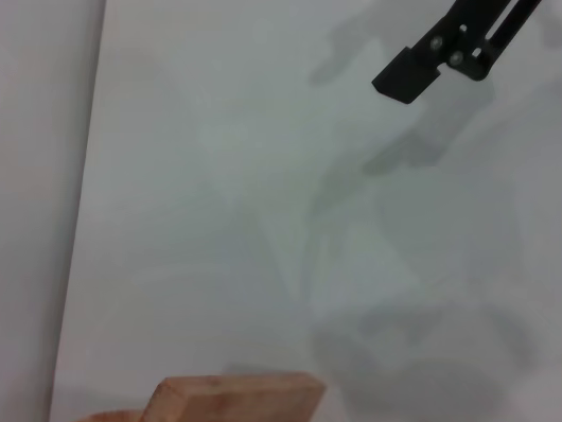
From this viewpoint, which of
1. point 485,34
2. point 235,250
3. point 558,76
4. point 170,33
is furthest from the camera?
point 170,33

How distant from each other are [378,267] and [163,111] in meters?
0.180

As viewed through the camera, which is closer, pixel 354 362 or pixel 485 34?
pixel 485 34

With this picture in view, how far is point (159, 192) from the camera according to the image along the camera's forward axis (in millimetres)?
412

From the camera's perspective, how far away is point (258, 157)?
38.5cm

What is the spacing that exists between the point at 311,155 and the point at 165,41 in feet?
0.459

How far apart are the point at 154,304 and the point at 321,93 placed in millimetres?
163

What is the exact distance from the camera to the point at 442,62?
0.219 metres

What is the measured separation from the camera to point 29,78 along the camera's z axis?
0.435m

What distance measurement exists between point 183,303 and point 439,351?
0.503ft

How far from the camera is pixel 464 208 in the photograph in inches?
12.80

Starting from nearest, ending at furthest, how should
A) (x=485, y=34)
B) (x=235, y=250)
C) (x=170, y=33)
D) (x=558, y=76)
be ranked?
(x=485, y=34), (x=558, y=76), (x=235, y=250), (x=170, y=33)

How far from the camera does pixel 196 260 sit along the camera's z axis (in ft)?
1.277

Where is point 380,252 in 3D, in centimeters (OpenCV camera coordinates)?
(5.2, 2.2, 34.0)

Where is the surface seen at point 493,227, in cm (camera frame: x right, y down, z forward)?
(10.4, 0.8, 31.7)

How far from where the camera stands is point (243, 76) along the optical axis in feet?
1.316

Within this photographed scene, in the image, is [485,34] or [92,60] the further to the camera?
[92,60]

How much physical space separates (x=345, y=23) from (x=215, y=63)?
0.087m

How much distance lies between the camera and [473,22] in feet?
0.692

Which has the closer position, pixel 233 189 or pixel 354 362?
pixel 354 362

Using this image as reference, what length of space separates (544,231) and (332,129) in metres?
0.126

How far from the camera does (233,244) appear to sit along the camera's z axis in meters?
0.380

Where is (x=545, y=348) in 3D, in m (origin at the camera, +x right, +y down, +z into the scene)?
(0.121, 0.063, 0.296)
